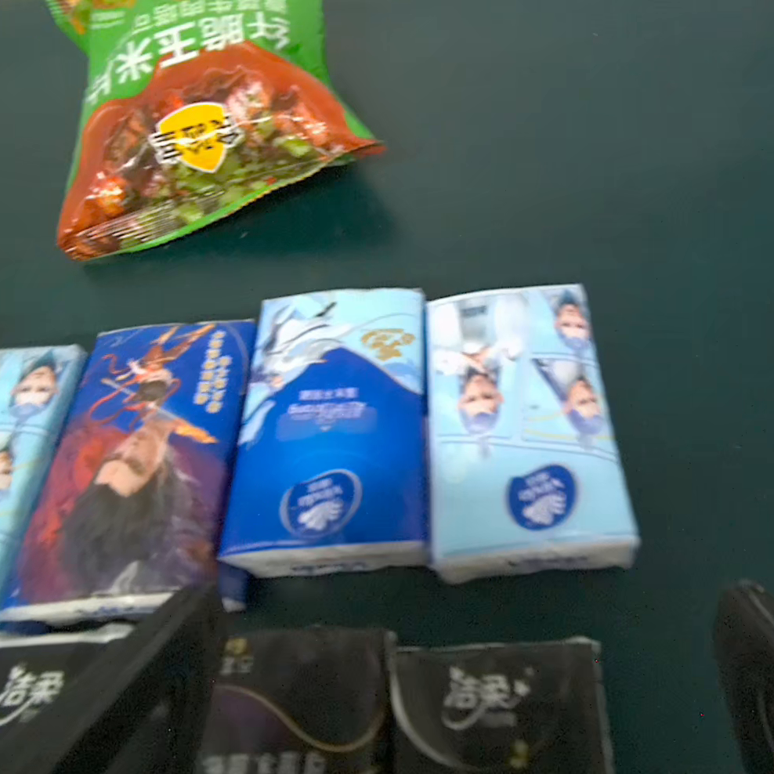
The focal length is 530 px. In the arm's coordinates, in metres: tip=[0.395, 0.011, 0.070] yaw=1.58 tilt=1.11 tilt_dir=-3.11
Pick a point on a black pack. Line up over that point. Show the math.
Black pack: at (500, 721)
Going straight down, the gripper lands at: (454, 653)
Gap right in the picture: about 0.010 m
Gap up in the picture: about -0.012 m
Picture right, in the arm's axes = (cos(yaw), sin(yaw)) = (cos(1.58), sin(1.58)) = (-0.009, 1.000)
Picture up, in the arm's axes = (-sin(yaw), cos(yaw)) = (-1.000, -0.009)
Move = gap right * picture right + gap up * picture up = 0.010 * (-0.009, 1.000) + (-0.012) * (-1.000, -0.009) = (0.012, 0.010) m
Goal = tip + move = (0.395, 0.011) + (0.012, 0.010) = (0.407, 0.021) m
Length of the move = sqrt(0.012^2 + 0.010^2) = 0.016 m
Lined up before moving (within 0.02 m)? 0.016 < 0.02, so yes
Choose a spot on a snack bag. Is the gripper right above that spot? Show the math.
Snack bag: at (214, 114)
Going straight down, the gripper lands at: (454, 653)
Gap right in the picture: about -0.096 m
Gap up in the picture: about 0.171 m
Picture right, in the arm's axes = (cos(yaw), sin(yaw)) = (cos(1.58), sin(1.58)) = (-0.009, 1.000)
Picture up, in the arm's axes = (-sin(yaw), cos(yaw)) = (-1.000, -0.009)
Move = gap right * picture right + gap up * picture up = -0.096 * (-0.009, 1.000) + 0.171 * (-1.000, -0.009) = (-0.170, -0.098) m
Goal = tip + move = (0.395, 0.011) + (-0.170, -0.098) = (0.225, -0.087) m
Length of the move = sqrt((-0.170)^2 + (-0.098)^2) = 0.196 m
Lined up (within 0.02 m)? 0.196 >= 0.02, so no
